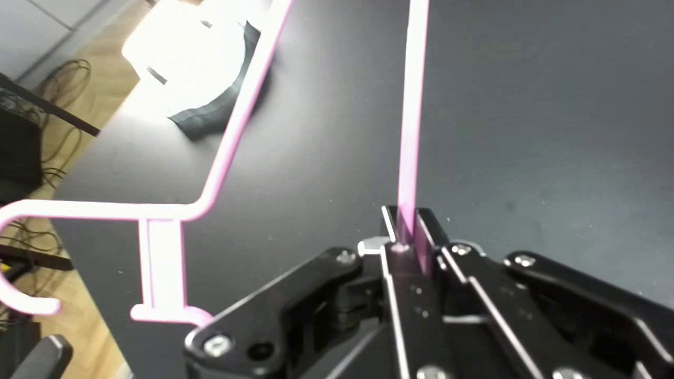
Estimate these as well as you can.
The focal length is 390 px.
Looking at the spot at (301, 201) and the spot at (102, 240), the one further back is the spot at (102, 240).
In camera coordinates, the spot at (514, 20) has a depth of 411 mm.
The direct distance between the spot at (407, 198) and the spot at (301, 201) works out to 287 mm.
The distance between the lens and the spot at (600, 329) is 101 mm.
